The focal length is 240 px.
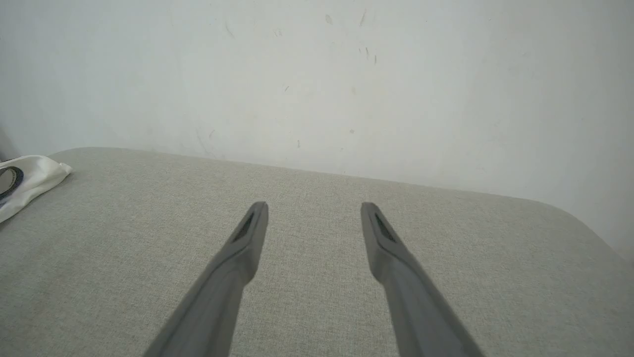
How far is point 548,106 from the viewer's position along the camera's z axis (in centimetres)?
47.1

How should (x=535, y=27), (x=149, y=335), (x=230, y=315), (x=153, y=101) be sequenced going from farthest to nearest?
(x=153, y=101)
(x=535, y=27)
(x=149, y=335)
(x=230, y=315)

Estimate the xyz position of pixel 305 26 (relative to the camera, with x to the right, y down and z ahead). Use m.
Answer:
(-0.020, -0.291, 0.460)

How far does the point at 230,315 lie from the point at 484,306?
28.3cm

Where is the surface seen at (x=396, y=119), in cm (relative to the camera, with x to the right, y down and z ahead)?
(17.6, -12.9, 53.4)

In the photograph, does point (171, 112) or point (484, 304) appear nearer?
point (484, 304)

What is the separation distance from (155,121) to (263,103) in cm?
30.7

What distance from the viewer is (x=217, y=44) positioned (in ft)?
1.65

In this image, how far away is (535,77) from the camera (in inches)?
17.55

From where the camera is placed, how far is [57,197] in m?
0.35

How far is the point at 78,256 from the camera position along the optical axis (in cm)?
26.0

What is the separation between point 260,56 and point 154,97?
0.30m

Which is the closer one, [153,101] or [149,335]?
[149,335]

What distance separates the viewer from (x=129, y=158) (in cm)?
47.6

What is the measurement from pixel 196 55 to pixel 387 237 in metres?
0.59

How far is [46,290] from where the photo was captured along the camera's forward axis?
8.87 inches

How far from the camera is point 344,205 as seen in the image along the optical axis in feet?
1.23

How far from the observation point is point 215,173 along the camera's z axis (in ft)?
1.44

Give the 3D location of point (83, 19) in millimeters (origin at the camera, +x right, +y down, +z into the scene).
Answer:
(-517, -356, 510)

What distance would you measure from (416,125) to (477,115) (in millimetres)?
122

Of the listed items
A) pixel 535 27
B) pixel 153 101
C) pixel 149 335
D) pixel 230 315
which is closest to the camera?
pixel 230 315

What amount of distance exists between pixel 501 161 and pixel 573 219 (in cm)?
17.3

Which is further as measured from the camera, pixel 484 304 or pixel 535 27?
pixel 535 27
